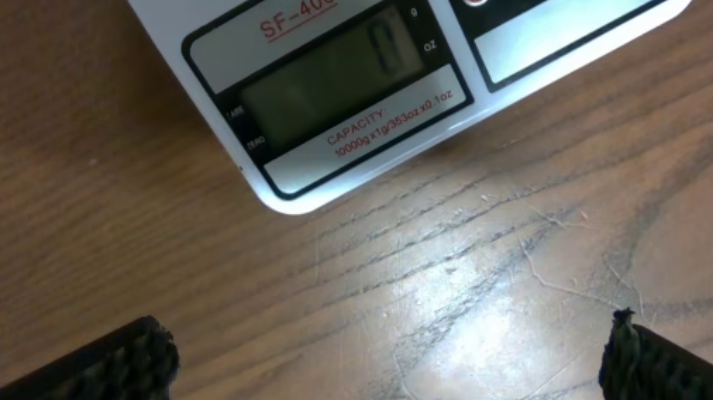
Query: What's the depth of point <290, 185> in this frame? Use m.
Result: About 0.146 meters.
Query: Give the depth of point <589, 311> relative to the camera. Use m.
Result: About 0.172 meters.
Query: Would you say point <582, 311> sits under 0.07 meters away from the camera?
Result: Nope.
Query: How far away from the viewer does point <10, 288> sit? Use m.
Result: About 0.177 meters.
Query: How far does the camera sit from point <515, 359>? Use m.
Result: About 0.178 meters.
Query: Say the depth of point <471, 333>. Use m.
Result: About 0.176 meters.
